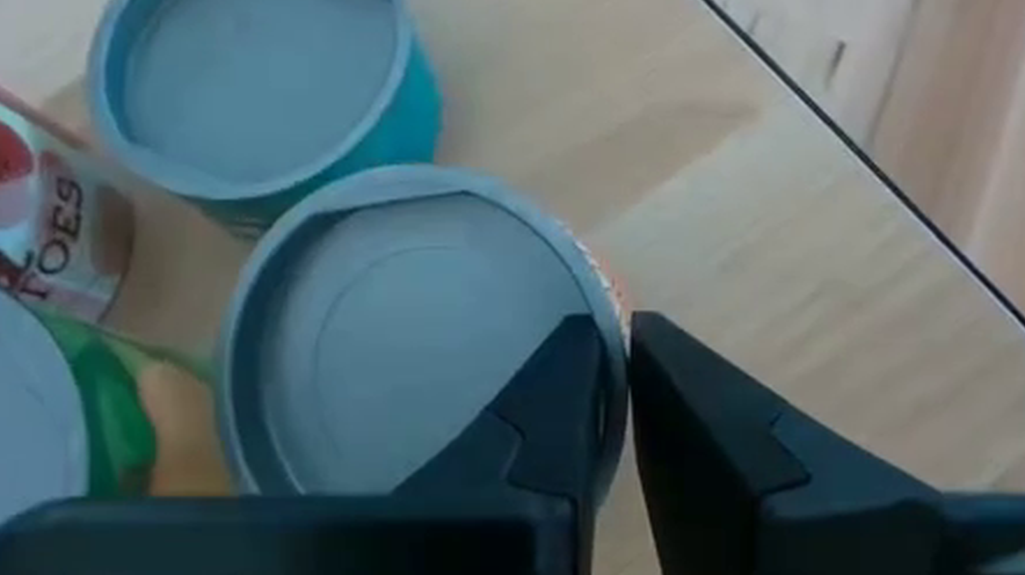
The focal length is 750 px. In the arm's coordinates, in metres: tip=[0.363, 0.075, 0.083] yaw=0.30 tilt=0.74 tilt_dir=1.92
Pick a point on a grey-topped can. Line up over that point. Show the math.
Grey-topped can: pixel (413, 279)
Spot straight below the gripper: (602, 425)
Error right in the picture ~ -0.030 m
Error up in the picture ~ 0.011 m
Picture right, in the arm's axes = (cos(yaw), sin(yaw)) = (cos(0.30), sin(0.30)) = (0.955, 0.296)
Picture up, in the arm's axes = (-sin(yaw), cos(yaw)) = (-0.296, 0.955)
Move = error right * picture right + error up * picture up = -0.030 * (0.955, 0.296) + 0.011 * (-0.296, 0.955) = (-0.032, 0.002) m
Target = tip + move = (0.363, 0.075) + (-0.032, 0.002) = (0.331, 0.077) m
Length of the move = sqrt((-0.032)**2 + 0.002**2) = 0.032 m
Lined up before moving (within 0.02 m)? 0.032 >= 0.02, so no
